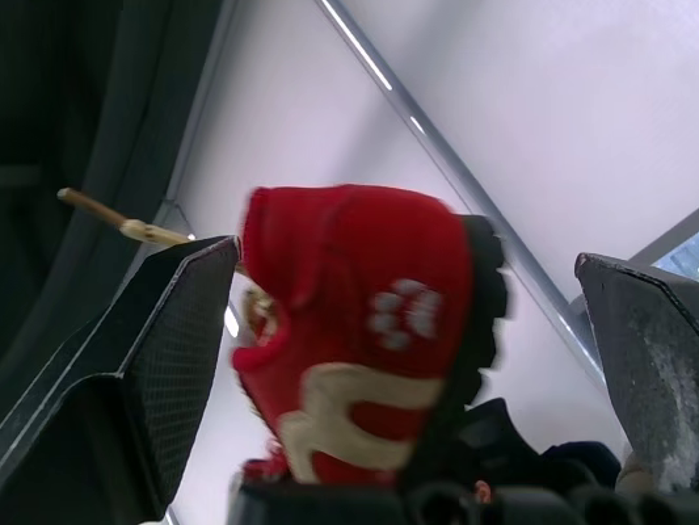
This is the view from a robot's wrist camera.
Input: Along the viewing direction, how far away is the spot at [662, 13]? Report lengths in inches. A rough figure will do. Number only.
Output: 29
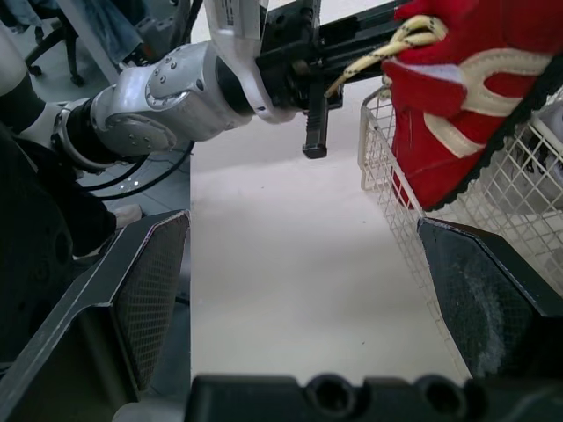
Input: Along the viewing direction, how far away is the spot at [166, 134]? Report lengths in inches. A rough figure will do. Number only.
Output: 10
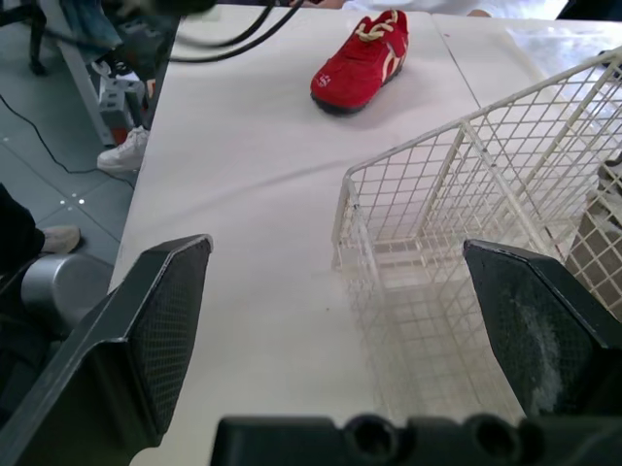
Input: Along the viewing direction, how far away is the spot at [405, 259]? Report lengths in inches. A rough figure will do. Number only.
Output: 12
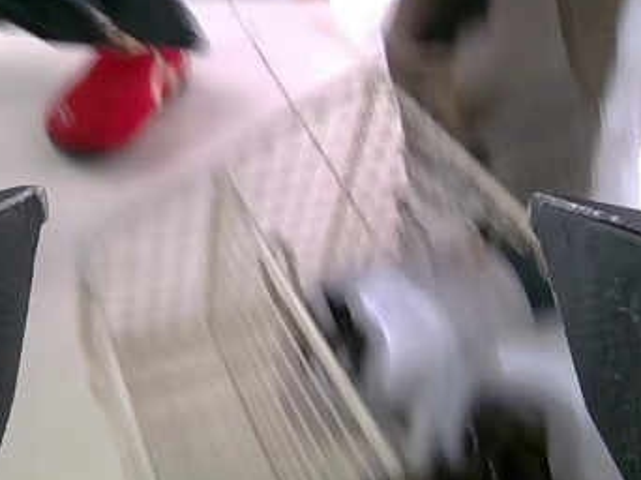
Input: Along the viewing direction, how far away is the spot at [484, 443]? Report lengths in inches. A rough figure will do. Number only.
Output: 8
